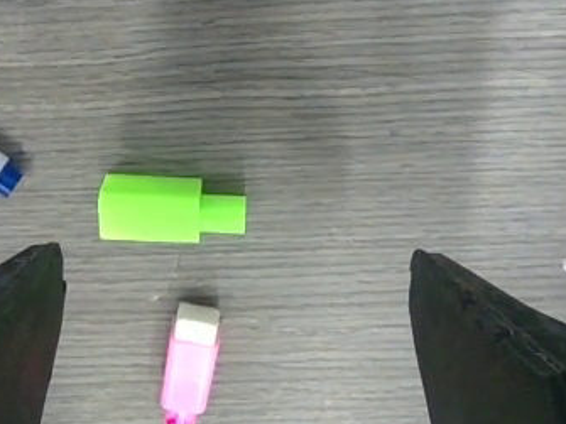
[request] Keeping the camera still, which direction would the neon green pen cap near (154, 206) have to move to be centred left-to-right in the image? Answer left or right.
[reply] right
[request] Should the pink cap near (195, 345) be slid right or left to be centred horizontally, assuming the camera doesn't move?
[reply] right
